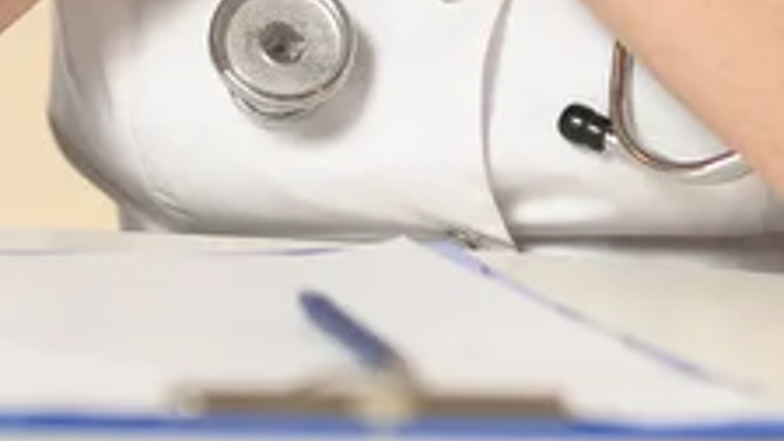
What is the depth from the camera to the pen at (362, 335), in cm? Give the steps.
Edge pixels: (302, 291), (406, 380)
True size parallel to the image plane: about 3.2 cm
Apparent size = sqrt((406 - 302)^2 + (380 - 291)^2) = 137 px
Focal length: about 5200 px
Distance from the camera = focal length * true size / apparent size = 5200 * 3.2 / 137 = 121.5 cm
